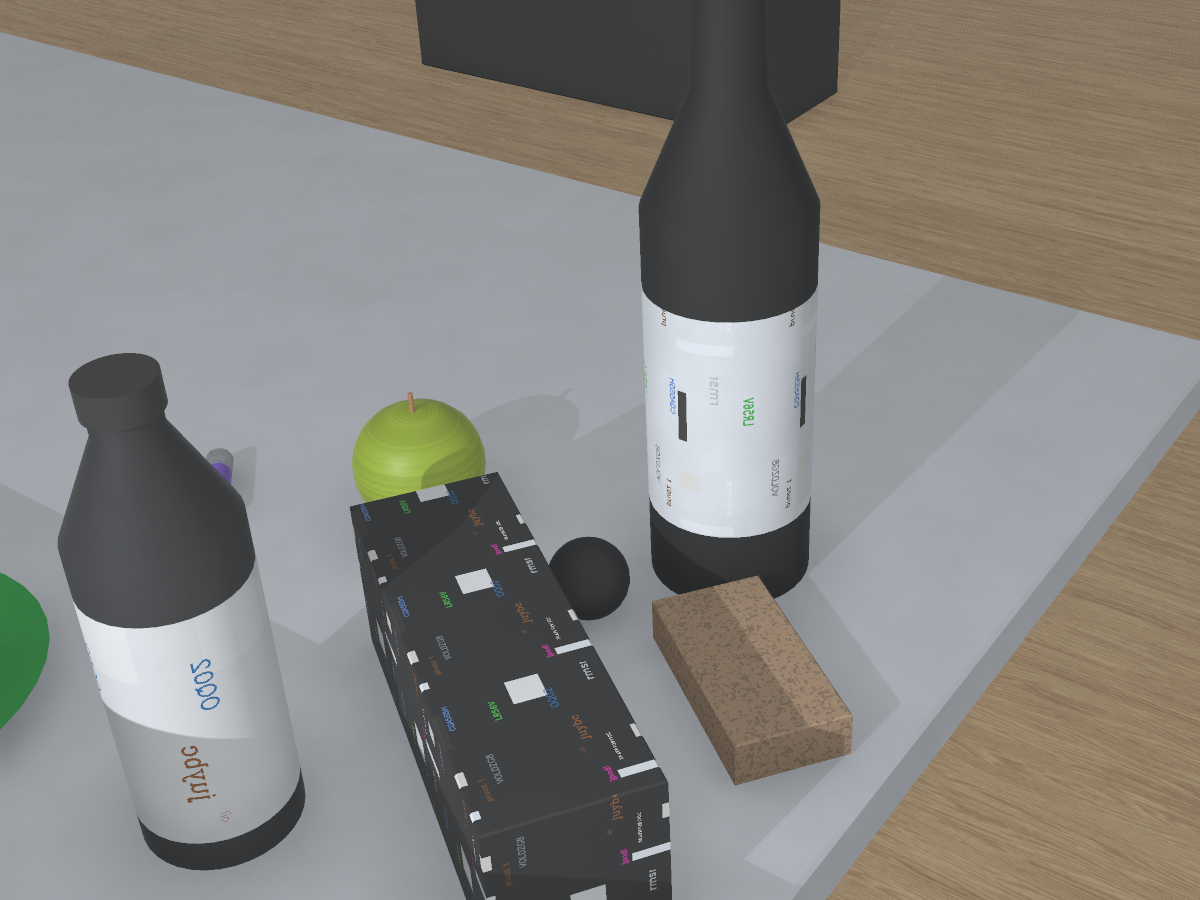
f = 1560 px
Query: What depth does the camera see the bottle at 176,627 at in inches?
Result: approximately 21.2 inches
Query: Given the box at 508,703 and the ball at 591,576, return the one farther from the camera.
Result: the ball
Query: Is the surface at 316,183 nearer the camera than the surface at 1194,121, or is it the reverse?
Result: the surface at 316,183
Query: Looking at this photo, what's the depth of the surface at 921,71 in inches?
Result: approximately 128.3 inches
Query: What's the extra depth of the surface at 189,424 beyond the surface at 290,766 in inches?
Result: approximately 10.7 inches
Query: The surface at 82,521 or the surface at 1094,264: which one is nearer the camera?
Result: the surface at 82,521
